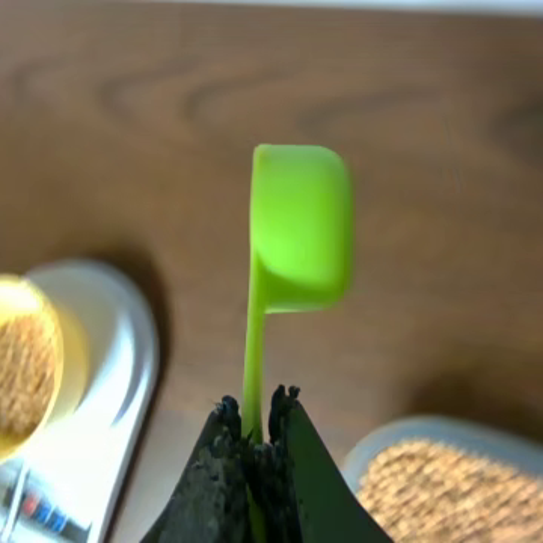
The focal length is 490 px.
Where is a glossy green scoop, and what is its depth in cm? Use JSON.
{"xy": [302, 211], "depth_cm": 11.3}
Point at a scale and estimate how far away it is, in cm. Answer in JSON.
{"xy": [38, 498], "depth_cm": 36.7}
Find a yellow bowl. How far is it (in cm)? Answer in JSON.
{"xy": [0, 299], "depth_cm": 35.3}
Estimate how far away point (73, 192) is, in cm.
43.8
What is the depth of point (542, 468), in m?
0.232
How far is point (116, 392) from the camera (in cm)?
34.5
